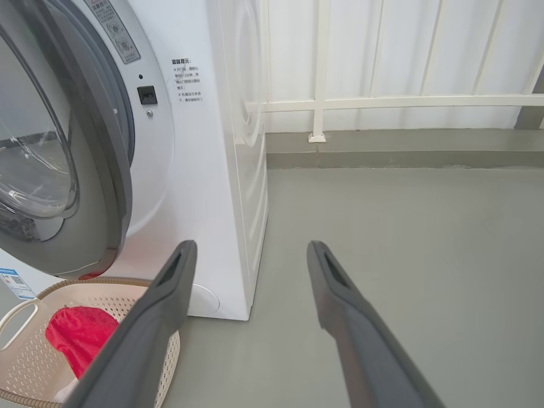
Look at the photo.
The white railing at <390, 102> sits 1265 mm from the camera.
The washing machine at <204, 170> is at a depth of 393 mm.
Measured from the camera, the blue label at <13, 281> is 589 mm away.
